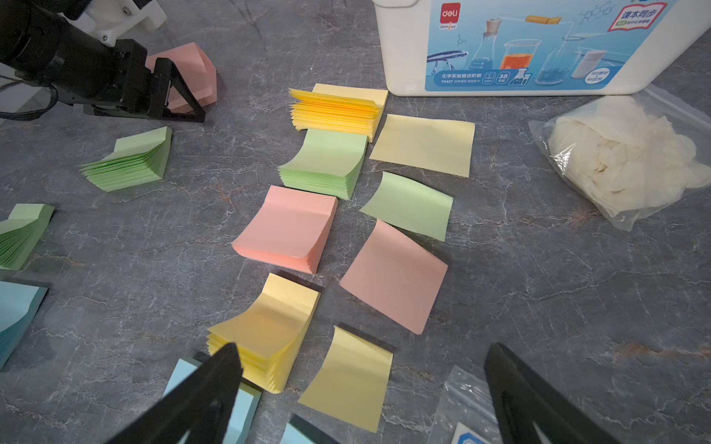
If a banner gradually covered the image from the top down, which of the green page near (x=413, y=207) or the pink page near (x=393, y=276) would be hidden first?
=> the green page
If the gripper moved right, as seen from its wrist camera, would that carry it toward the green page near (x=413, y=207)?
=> yes
